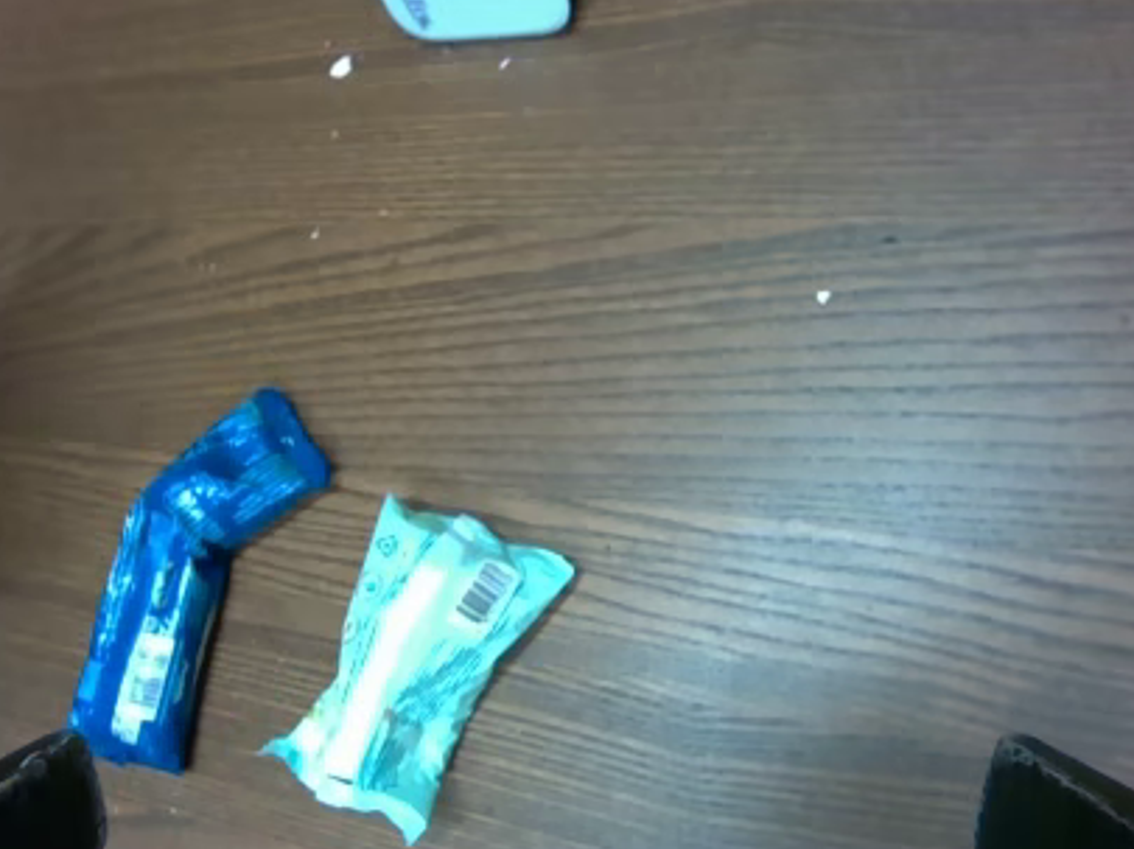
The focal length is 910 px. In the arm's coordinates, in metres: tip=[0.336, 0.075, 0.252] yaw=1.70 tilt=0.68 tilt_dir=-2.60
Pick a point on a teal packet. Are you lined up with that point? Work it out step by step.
Teal packet: pixel (460, 589)
Where the gripper would land if lowered straight down: (755, 669)
Gap right in the image ≈ -0.107 m
Gap up in the image ≈ 0.029 m
Image right, in the arm's axes = (cos(yaw), sin(yaw)) = (cos(1.70), sin(1.70)) = (-0.129, 0.992)
Image up, in the arm's axes = (-sin(yaw), cos(yaw)) = (-0.992, -0.129)
Move = gap right × image right + gap up × image up = -0.107 × (-0.129, 0.992) + 0.029 × (-0.992, -0.129) = (-0.015, -0.110) m
Target = tip + move = (0.336, 0.075) + (-0.015, -0.110) = (0.321, -0.035) m
Distance to move = √((-0.015)² + (-0.110)²) = 0.111 m
Lined up (within 0.02 m)? 0.111 ≥ 0.02, so no
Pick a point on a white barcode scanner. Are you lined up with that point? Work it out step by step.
White barcode scanner: pixel (466, 7)
Where the gripper would land if lowered straight down: (755, 669)
Gap right in the image ≈ -0.116 m
Gap up in the image ≈ 0.290 m
Image right, in the arm's axes = (cos(yaw), sin(yaw)) = (cos(1.70), sin(1.70)) = (-0.129, 0.992)
Image up, in the arm's axes = (-sin(yaw), cos(yaw)) = (-0.992, -0.129)
Move = gap right × image right + gap up × image up = -0.116 × (-0.129, 0.992) + 0.290 × (-0.992, -0.129) = (-0.273, -0.152) m
Target = tip + move = (0.336, 0.075) + (-0.273, -0.152) = (0.063, -0.077) m
Distance to move = √((-0.273)² + (-0.152)²) = 0.312 m
Lined up (within 0.02 m)? 0.312 ≥ 0.02, so no
